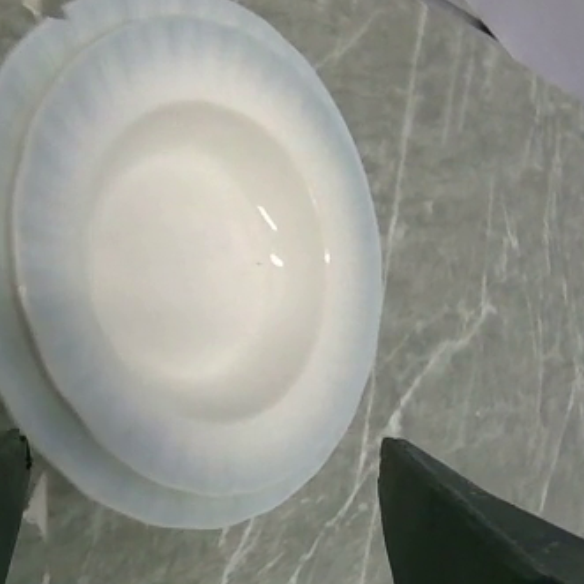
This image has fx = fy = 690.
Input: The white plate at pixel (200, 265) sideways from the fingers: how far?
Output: left 1 cm
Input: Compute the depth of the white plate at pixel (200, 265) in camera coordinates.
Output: 29 cm
